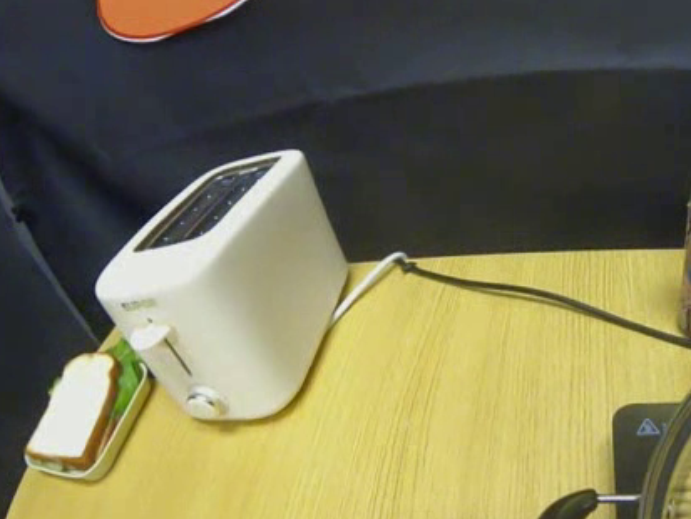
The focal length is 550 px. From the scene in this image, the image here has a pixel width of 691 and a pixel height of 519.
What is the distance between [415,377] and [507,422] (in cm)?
7.9

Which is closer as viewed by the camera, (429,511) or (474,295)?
(429,511)

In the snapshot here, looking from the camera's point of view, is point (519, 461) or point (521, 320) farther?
point (521, 320)

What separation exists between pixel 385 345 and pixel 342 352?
3.5cm

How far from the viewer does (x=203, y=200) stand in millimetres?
437

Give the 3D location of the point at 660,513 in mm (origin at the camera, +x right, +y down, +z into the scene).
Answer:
(102, 99, 139)

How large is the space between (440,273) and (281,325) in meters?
0.154

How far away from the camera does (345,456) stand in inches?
12.20

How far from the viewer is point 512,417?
0.291 m

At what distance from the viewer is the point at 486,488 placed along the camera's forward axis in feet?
0.835

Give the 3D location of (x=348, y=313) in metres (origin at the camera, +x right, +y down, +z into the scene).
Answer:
(0.003, 0.050, 0.443)

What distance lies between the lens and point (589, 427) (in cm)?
26.3

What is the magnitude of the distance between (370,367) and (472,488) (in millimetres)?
135

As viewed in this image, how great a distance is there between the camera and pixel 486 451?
0.276 meters

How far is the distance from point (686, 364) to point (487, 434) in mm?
138

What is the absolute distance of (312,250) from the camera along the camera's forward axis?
42.9cm

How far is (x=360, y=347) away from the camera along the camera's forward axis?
1.306 ft

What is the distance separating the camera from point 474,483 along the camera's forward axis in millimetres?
261

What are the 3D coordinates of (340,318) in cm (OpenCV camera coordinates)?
(-0.4, 5.4, 44.0)

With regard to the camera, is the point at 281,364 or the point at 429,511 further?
the point at 281,364

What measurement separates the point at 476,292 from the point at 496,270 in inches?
1.39
